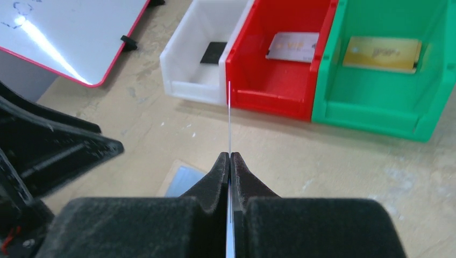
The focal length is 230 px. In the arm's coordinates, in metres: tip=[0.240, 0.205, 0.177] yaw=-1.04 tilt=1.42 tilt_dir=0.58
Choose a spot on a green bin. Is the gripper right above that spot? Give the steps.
Green bin: at (377, 101)
Going straight down, the gripper lands at: (276, 208)
Error right in the picture ≈ 0.144 m
Error up in the picture ≈ 0.122 m
Picture right, in the arm's axes = (cos(yaw), sin(yaw)) = (cos(-1.04), sin(-1.04)) = (0.506, -0.862)
Picture up, in the arm's axes = (-sin(yaw), cos(yaw)) = (0.862, 0.506)
Move = error right × picture right + error up × picture up = 0.144 × (0.506, -0.862) + 0.122 × (0.862, 0.506) = (0.178, -0.062) m
Goal = tip + move = (0.240, 0.205) + (0.178, -0.062) = (0.418, 0.143) m
Distance to move = √(0.178² + (-0.062)²) = 0.188 m
Lined up (within 0.02 m)? 0.188 ≥ 0.02, so no
